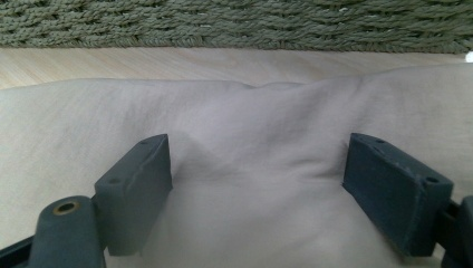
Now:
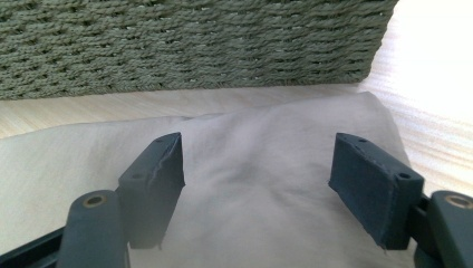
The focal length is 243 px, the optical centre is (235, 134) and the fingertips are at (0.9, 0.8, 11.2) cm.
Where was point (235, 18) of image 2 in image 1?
out of view
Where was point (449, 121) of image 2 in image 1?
out of view
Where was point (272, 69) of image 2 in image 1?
[359, 26]
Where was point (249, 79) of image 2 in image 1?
[322, 39]
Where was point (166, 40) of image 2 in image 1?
out of view
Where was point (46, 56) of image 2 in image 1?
out of view
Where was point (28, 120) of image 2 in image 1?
[31, 72]
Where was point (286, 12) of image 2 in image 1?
out of view
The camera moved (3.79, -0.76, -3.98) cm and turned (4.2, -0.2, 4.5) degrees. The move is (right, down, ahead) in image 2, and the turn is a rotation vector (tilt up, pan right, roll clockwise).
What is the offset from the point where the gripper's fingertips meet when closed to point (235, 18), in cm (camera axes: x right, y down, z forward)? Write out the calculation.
Same point in image 1: out of view, so can't triangulate
Depth by eye ≈ 14.2 cm
Right of the camera = (x − centre x) × depth ÷ focal length = (235 − 235) × 14.2 ÷ 243 = 0.0 cm
Down from the camera = (y − centre y) × depth ÷ focal length = (18 − 134) × 14.2 ÷ 243 = -6.8 cm
Offset = (right, down, depth) − fingertips = (0.0, -6.8, 14.2) − (0.9, 0.8, 11.2) = (-0.9, -7.6, 3.0) cm
Is that point where the fingertips would close? no
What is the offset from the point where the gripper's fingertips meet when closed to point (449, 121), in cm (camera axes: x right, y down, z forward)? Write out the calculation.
Same point in image 1: out of view, so can't triangulate
Depth by eye ≈ 15.8 cm
Right of the camera = (x − centre x) × depth ÷ focal length = (449 − 235) × 15.8 ÷ 243 = 13.9 cm
Down from the camera = (y − centre y) × depth ÷ focal length = (121 − 134) × 15.8 ÷ 243 = -0.8 cm
Offset = (right, down, depth) − fingertips = (13.9, -0.8, 15.8) − (0.9, 0.8, 11.2) = (13.0, -1.6, 4.6) cm
Is that point where the fingertips would close? no
